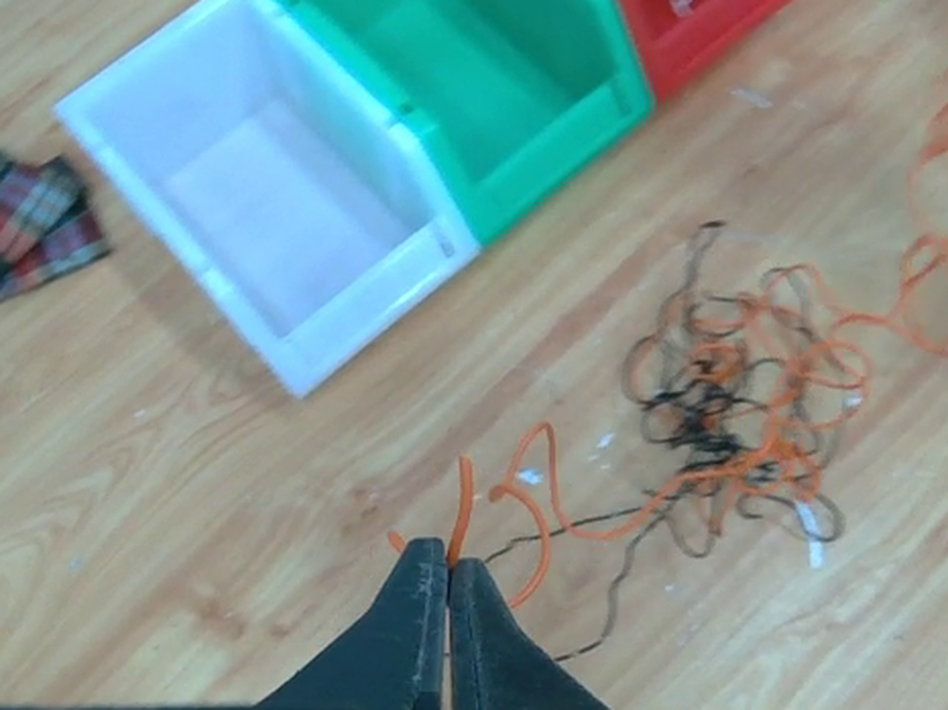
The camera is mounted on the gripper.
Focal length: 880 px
I need the length of the white bin located at (267, 165).
Answer:
18.5 centimeters
Could a parallel gripper set to 20 centimeters close around the white bin located at (267, 165)?
Answer:
Yes
How far off is the red bin located at (686, 41) from the white bin located at (267, 165)?
Answer:
23.7 centimeters
depth from camera for the white bin located at (267, 165)
Answer:
49.9 centimeters
